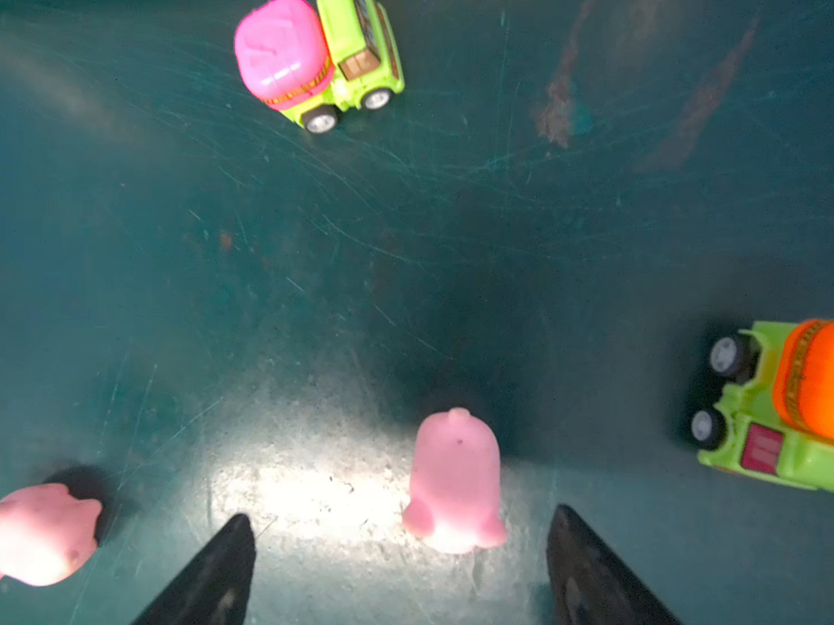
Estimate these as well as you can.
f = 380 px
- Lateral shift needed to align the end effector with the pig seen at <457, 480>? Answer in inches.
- Estimate: 0.9 inches right.
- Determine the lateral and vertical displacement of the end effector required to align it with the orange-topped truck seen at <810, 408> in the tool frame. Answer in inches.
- It's 4.4 inches right and 0.8 inches up in the gripper's frame.
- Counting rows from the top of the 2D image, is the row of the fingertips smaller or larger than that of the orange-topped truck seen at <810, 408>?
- The row number is larger for the fingertips.
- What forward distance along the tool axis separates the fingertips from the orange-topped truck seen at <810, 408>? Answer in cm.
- Estimated 1.6 centimeters.
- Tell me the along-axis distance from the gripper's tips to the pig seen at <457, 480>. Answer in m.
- Looks like 0.023 meters.
